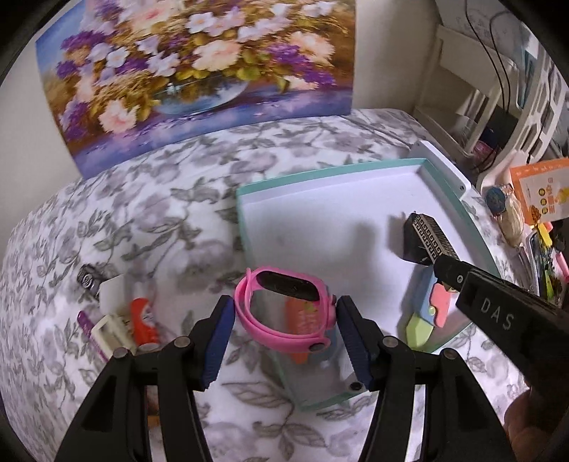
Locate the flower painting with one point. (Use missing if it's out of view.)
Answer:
(198, 71)
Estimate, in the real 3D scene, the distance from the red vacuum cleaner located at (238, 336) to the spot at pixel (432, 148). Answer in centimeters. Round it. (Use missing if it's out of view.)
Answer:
missing
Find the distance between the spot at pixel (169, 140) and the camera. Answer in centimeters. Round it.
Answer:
33
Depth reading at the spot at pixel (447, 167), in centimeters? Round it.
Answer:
24
